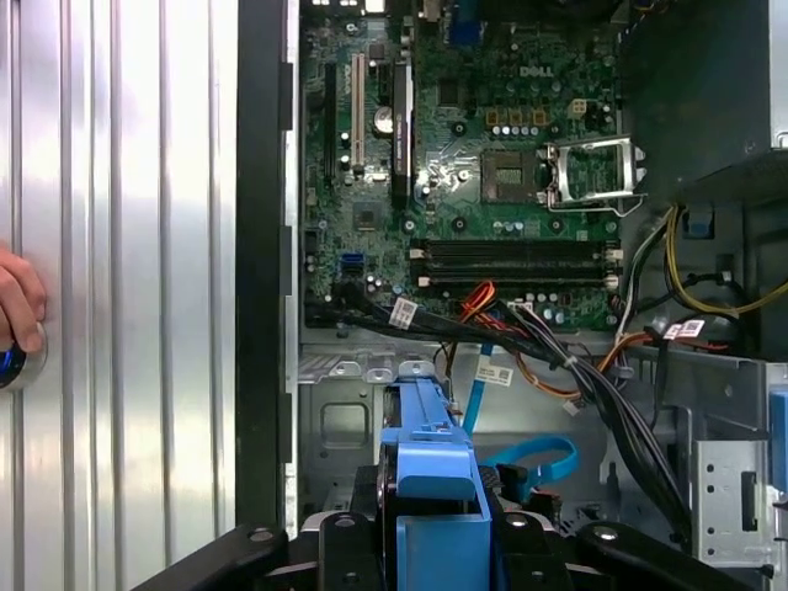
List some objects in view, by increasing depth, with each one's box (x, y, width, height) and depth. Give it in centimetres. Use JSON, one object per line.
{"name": "black cable bundle", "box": [320, 284, 371, 260], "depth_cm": 27.3}
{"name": "yellow cable", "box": [666, 207, 122, 107], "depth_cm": 35.9}
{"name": "green computer motherboard", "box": [302, 16, 317, 315], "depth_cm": 37.7}

